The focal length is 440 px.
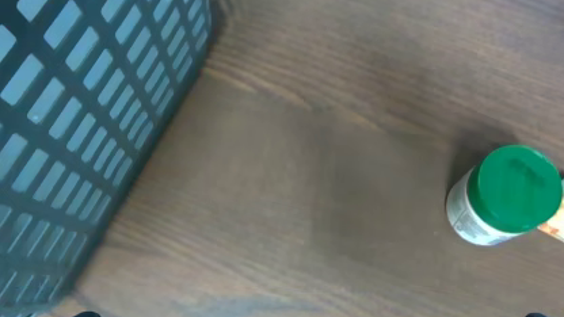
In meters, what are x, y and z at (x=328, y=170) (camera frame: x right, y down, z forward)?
(0.045, 0.011, 0.421)

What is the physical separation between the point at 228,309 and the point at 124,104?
0.191m

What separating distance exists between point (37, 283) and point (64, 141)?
116 millimetres

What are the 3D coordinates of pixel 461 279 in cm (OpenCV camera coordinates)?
(16.1, 10.9, 38.0)

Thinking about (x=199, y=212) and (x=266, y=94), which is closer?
(x=199, y=212)

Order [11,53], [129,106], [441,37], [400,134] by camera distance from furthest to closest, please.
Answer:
[441,37] → [400,134] → [129,106] → [11,53]

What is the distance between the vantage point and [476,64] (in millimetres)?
454

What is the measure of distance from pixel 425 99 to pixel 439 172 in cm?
7.9

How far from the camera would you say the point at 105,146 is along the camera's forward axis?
32.5cm

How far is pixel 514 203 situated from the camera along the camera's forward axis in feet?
1.045

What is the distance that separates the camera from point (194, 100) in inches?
17.81

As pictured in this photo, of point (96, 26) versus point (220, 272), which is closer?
point (96, 26)

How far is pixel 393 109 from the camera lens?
0.441m

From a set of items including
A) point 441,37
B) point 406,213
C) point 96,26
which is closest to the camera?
point 96,26

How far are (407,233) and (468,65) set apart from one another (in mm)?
193

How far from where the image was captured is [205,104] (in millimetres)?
450

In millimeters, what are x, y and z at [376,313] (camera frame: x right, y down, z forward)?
(83, 136, 374)

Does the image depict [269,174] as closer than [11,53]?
No

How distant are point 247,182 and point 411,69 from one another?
0.205 m

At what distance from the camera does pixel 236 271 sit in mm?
392

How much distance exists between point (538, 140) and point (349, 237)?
0.215 m

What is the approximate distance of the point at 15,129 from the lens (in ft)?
0.758

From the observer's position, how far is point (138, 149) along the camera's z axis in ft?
1.265
